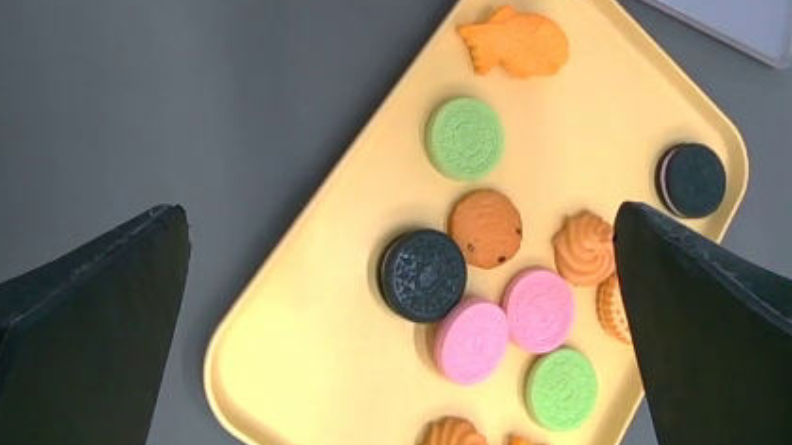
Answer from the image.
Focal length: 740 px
Do you know how wide the black cookie seen at (425, 272) is?
Just about 1.8 inches.
please estimate depth for the black cookie seen at (425, 272)
Looks like 14.2 inches.
how far is it the tray seen at (319, 379) to the orange cookie seen at (583, 249)
I get 6.3 inches.
From the camera, how far is the tray seen at (319, 379)?
The camera is 13.7 inches from the tray seen at (319, 379).
